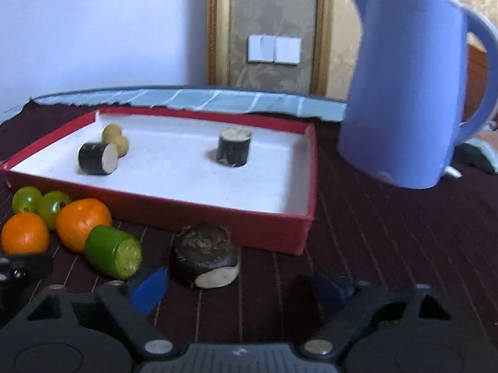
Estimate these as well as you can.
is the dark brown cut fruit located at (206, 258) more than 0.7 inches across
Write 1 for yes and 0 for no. 1
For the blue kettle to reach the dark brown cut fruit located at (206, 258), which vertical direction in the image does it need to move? Down
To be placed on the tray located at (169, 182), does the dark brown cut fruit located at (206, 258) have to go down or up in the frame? Up
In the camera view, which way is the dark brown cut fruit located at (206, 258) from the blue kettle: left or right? Left
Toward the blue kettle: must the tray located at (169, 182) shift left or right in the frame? Right
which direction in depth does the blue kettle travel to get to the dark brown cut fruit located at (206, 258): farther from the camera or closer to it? Closer
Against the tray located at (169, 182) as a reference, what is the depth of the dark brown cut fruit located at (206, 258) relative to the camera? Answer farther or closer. Closer
